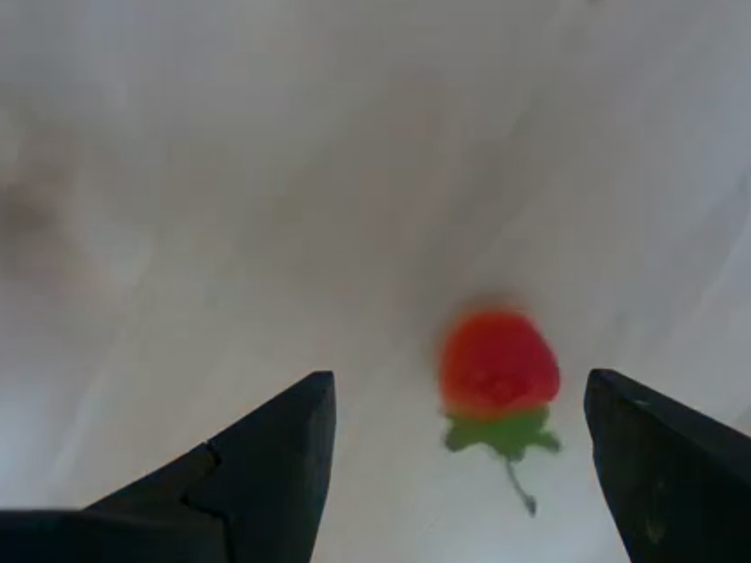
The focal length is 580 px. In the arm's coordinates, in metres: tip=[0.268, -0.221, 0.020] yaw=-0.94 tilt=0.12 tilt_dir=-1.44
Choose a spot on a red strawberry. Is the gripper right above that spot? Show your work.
Red strawberry: pixel (497, 364)
Where the gripper would land: (425, 334)
Offset right in the image ≈ 0.015 m
Offset up in the image ≈ -0.006 m
Image right, in the arm's axes = (cos(yaw), sin(yaw)) = (cos(-0.94), sin(-0.94)) = (0.590, -0.808)
Image up, in the arm's axes = (-sin(yaw), cos(yaw)) = (0.808, 0.590)
Move = offset right × image right + offset up × image up = 0.015 × (0.590, -0.808) + (-0.006) × (0.808, 0.590) = (0.004, -0.016) m
Target = tip + move = (0.268, -0.221) + (0.004, -0.016) = (0.272, -0.237) m
Distance to move = √(0.004² + (-0.016)²) = 0.016 m
Lined up (within 0.02 m)? 0.016 < 0.02, so yes
